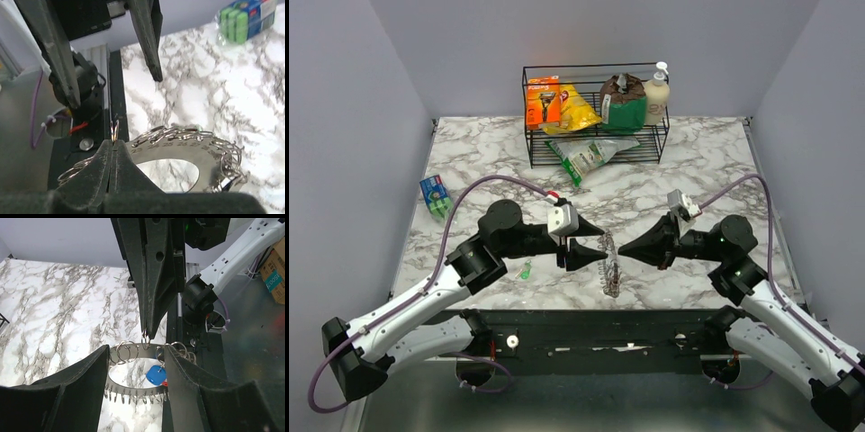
<question>How far does the point at column 281, row 126 lie from the point of view of this shot in millimeters? Roughly is fine. Tell me briefly.</question>
<answer>Close to 468 mm.</answer>
<question>Can you tell me which is farther away, the point at column 40, row 161 or the point at column 228, row 59? Tell me briefly.</question>
<answer>The point at column 228, row 59, by depth.</answer>
<question>Give me the depth of the point at column 209, row 71. (in millimeters) Roughly is fine. Tell me briefly.</question>
<answer>Somewhere near 612 mm.</answer>
<question>Which one's further back, the point at column 10, row 134 or the point at column 270, row 96? Tell me briefly.</question>
<answer>I think the point at column 10, row 134.</answer>
<question>how far the point at column 270, row 96 from the point at column 209, row 71
(in millimeters) Roughly is fine. Tell me briefly.</question>
<answer>That's roughly 143 mm.</answer>
<question>400 mm — is the point at column 58, row 125 closer than that to the camera? Answer yes or no.</question>
<answer>No.</answer>
